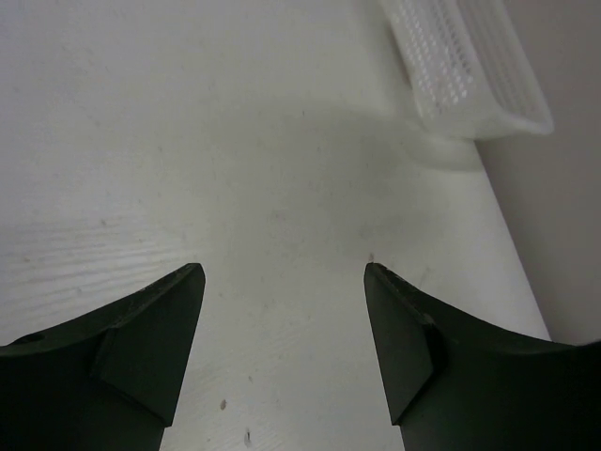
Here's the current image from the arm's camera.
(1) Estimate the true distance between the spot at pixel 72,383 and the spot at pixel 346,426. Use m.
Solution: About 0.27 m, straight-line.
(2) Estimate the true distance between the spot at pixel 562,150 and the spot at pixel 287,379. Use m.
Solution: About 0.59 m, straight-line.
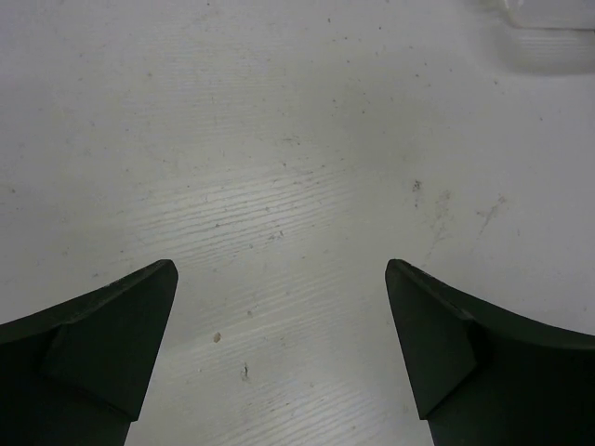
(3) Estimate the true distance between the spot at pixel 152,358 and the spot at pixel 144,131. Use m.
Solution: About 0.16 m, straight-line.
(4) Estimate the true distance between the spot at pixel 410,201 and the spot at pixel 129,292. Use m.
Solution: About 0.24 m, straight-line.
